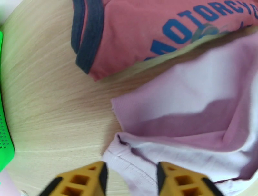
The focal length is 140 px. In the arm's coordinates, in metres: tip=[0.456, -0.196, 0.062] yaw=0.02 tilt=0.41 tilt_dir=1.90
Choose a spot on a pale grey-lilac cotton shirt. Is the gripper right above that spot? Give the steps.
Pale grey-lilac cotton shirt: at (193, 96)
Where the gripper would land: (137, 147)
Offset right in the image ≈ 0.052 m
Offset up in the image ≈ 0.049 m
Image right, in the arm's axes = (cos(yaw), sin(yaw)) = (cos(0.02), sin(0.02)) = (1.000, 0.020)
Image up, in the arm's axes = (-sin(yaw), cos(yaw)) = (-0.020, 1.000)
Move = offset right × image right + offset up × image up = 0.052 × (1.000, 0.020) + 0.049 × (-0.020, 1.000) = (0.051, 0.050) m
Goal = tip + move = (0.456, -0.196) + (0.051, 0.050) = (0.507, -0.146) m
Distance to move = √(0.051² + 0.050²) = 0.071 m
Lined up (within 0.02 m)? 0.071 ≥ 0.02, so no
